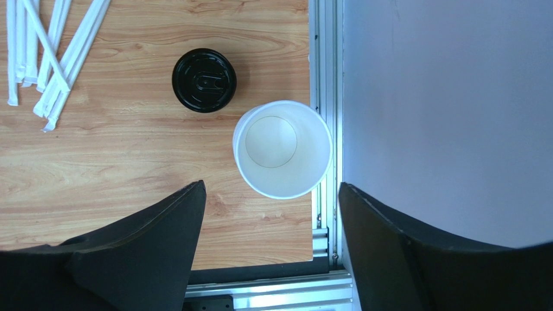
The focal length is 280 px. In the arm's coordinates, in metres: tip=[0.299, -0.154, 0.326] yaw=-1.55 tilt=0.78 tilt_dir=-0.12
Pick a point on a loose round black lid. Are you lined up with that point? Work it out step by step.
Loose round black lid: pixel (204, 80)
Spot straight below the gripper: (250, 145)
Gap right in the picture ≈ -0.067 m
Gap up in the picture ≈ 0.099 m
Picture right, in the arm's axes = (cos(yaw), sin(yaw)) = (cos(-1.55), sin(-1.55)) = (0.021, -1.000)
Picture up, in the arm's axes = (-sin(yaw), cos(yaw)) = (1.000, 0.021)
Move = gap right × picture right + gap up × picture up = -0.067 × (0.021, -1.000) + 0.099 × (1.000, 0.021) = (0.098, 0.069) m
New position = tip + move = (0.299, -0.154) + (0.098, 0.069) = (0.397, -0.085) m
Length of the move = √(0.098² + 0.069²) = 0.120 m
Lined up (within 0.02 m)? 0.120 ≥ 0.02, so no
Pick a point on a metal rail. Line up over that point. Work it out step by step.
Metal rail: pixel (323, 65)
Spot straight below the gripper: (250, 145)
Gap right in the picture ≈ 0.121 m
Gap up in the picture ≈ 0.128 m
Picture right, in the arm's axes = (cos(yaw), sin(yaw)) = (cos(-1.55), sin(-1.55)) = (0.021, -1.000)
Picture up, in the arm's axes = (-sin(yaw), cos(yaw)) = (1.000, 0.021)
Move = gap right × picture right + gap up × picture up = 0.121 × (0.021, -1.000) + 0.128 × (1.000, 0.021) = (0.131, -0.118) m
New position = tip + move = (0.299, -0.154) + (0.131, -0.118) = (0.430, -0.272) m
Length of the move = √(0.131² + (-0.118)²) = 0.176 m
Lined up before the move (within 0.02 m)? 0.176 ≥ 0.02, so no
